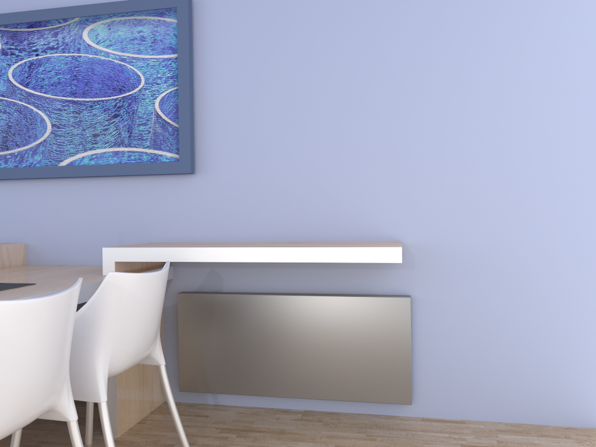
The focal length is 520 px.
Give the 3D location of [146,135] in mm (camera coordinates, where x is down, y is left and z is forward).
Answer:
(-450, 776, 2653)

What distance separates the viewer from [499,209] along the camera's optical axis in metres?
2.38

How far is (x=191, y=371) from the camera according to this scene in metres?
2.61

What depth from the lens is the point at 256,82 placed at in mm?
2605

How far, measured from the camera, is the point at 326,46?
2.53m

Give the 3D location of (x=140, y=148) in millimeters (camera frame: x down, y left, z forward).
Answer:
(-389, 812, 2663)

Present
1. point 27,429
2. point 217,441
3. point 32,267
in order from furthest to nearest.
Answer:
point 32,267
point 27,429
point 217,441

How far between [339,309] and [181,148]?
3.68ft

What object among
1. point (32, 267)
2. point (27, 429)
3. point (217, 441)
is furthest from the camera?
point (32, 267)

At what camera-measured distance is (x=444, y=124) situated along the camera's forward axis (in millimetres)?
2425

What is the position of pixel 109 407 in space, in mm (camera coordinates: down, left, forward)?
(814, 832, 2282)

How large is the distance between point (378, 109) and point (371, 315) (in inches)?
38.7

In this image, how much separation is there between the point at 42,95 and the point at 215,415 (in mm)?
1910

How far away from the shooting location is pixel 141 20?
2652 millimetres

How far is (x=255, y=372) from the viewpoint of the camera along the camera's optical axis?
254 centimetres

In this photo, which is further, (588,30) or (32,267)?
(32,267)

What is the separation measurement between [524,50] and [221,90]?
146cm

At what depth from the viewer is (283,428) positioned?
2.35 metres

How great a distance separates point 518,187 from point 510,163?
0.12 m

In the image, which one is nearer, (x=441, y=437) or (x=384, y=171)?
(x=441, y=437)

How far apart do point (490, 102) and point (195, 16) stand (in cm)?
153

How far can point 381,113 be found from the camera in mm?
2482
